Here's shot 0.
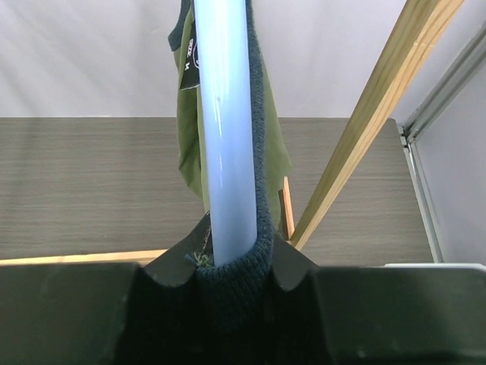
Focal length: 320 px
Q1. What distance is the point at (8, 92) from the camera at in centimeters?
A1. Roughly 62 centimeters.

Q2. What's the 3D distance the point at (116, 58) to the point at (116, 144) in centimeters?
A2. Roughly 18 centimeters.

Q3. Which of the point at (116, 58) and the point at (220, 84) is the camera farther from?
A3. The point at (116, 58).

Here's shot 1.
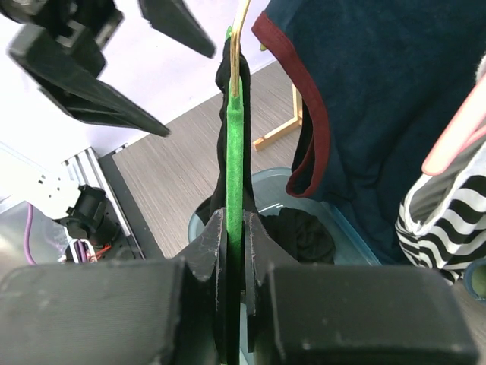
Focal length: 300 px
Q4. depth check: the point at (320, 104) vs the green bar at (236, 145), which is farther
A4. The point at (320, 104).

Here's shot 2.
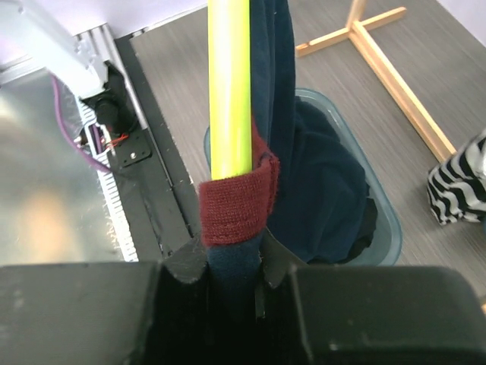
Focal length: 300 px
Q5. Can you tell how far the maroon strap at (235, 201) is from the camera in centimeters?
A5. Roughly 8 centimeters.

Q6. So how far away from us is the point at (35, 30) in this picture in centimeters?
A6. Roughly 38 centimeters.

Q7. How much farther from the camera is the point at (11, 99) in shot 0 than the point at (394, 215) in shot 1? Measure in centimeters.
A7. 16 centimeters.

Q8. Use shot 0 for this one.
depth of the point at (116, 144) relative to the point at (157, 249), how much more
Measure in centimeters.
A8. Roughly 10 centimeters.

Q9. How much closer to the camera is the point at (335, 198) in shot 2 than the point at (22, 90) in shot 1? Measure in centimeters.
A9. 22 centimeters.

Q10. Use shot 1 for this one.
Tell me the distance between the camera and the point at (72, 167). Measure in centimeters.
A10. Roughly 80 centimeters.

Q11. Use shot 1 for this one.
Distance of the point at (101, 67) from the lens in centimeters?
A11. Roughly 25 centimeters.

